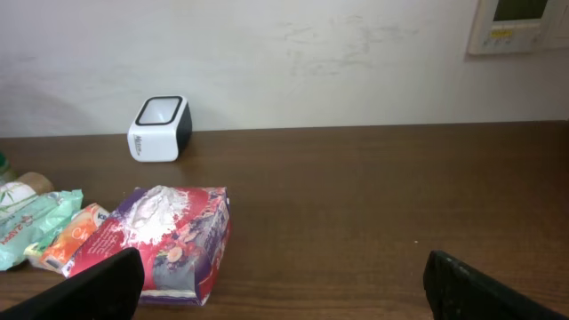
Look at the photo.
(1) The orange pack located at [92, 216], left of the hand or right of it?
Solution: Left!
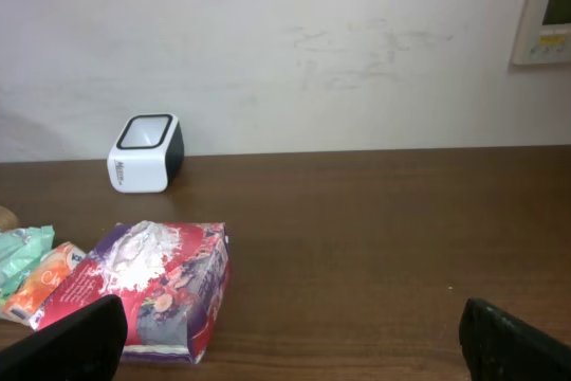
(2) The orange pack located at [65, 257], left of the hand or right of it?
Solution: Left!
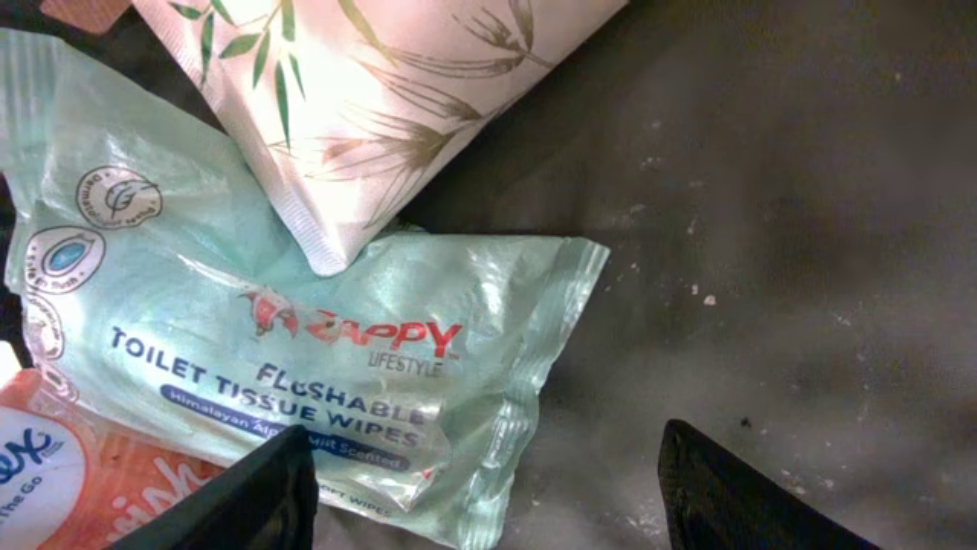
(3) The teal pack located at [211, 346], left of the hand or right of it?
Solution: Left!
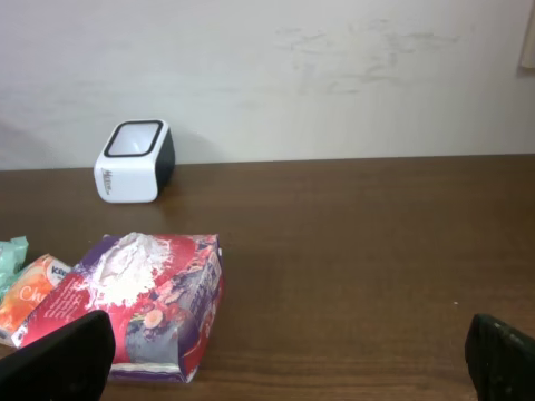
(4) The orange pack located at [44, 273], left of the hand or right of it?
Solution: Left!
